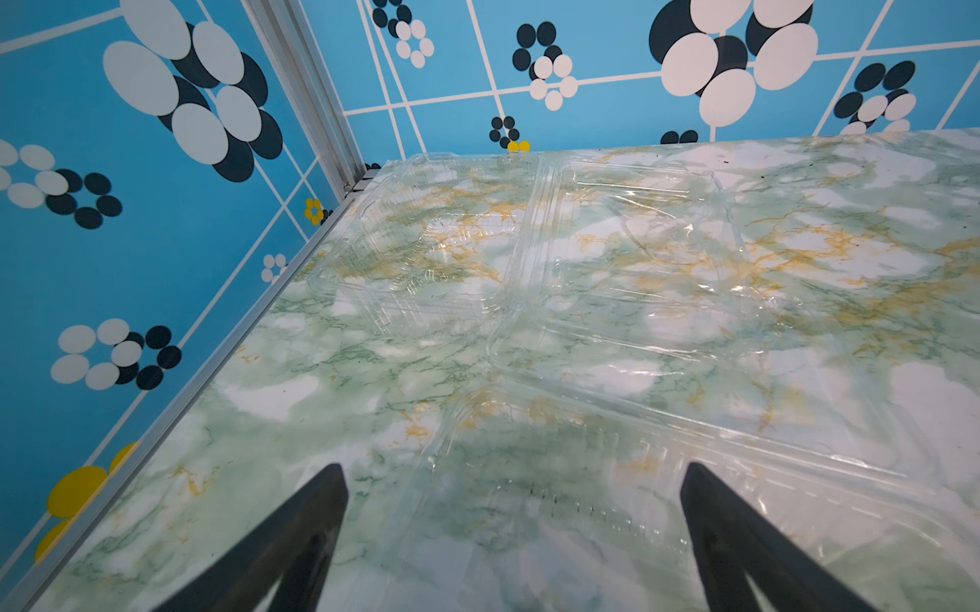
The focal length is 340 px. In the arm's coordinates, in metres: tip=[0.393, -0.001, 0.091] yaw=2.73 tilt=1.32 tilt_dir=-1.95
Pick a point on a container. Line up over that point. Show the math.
Container: pixel (423, 260)
Where the gripper would land: (526, 562)
Gap right in the picture ≈ -0.082 m
Gap up in the picture ≈ 0.205 m
Picture right, in the arm's axes = (cos(yaw), sin(yaw)) = (cos(2.73), sin(2.73)) = (-0.916, 0.400)
Picture up, in the arm's axes = (-sin(yaw), cos(yaw)) = (-0.400, -0.916)
Move = gap right · picture right + gap up · picture up = -0.082 · (-0.916, 0.400) + 0.205 · (-0.400, -0.916) = (-0.007, -0.221) m
New position = tip + move = (0.393, -0.001) + (-0.007, -0.221) = (0.386, -0.222) m
Length of the move = √((-0.007)² + (-0.221)²) = 0.221 m
Lined up to begin with (within 0.02 m)? 0.221 ≥ 0.02, so no
